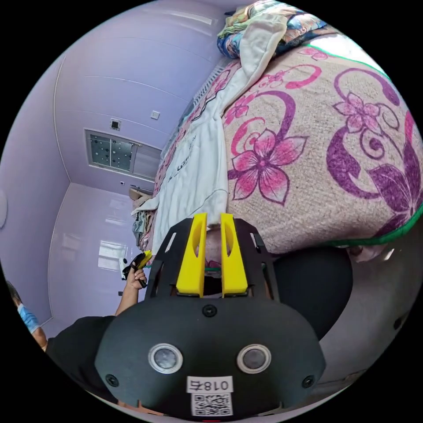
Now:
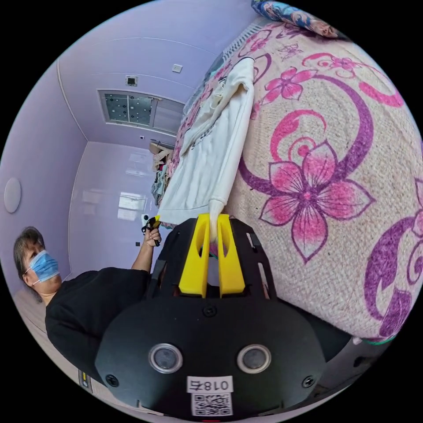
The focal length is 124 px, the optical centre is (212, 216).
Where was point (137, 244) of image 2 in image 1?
[120, 293]
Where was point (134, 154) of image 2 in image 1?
[114, 200]
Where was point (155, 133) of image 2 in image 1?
[135, 179]
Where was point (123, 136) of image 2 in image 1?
[104, 181]
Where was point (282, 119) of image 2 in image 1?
[237, 131]
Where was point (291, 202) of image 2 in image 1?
[252, 173]
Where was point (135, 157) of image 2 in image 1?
[115, 203]
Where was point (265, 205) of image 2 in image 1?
[235, 187]
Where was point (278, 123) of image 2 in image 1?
[234, 134]
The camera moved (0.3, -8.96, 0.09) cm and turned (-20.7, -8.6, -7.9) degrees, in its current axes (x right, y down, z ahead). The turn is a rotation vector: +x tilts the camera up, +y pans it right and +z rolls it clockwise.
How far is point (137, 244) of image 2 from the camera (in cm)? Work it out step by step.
In image 1: (120, 293)
Lens distortion: too large to triangulate
Depth ~ 222.6 cm
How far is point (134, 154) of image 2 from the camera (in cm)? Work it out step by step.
In image 1: (114, 200)
Lens distortion: too large to triangulate
Depth ~ 222.1 cm
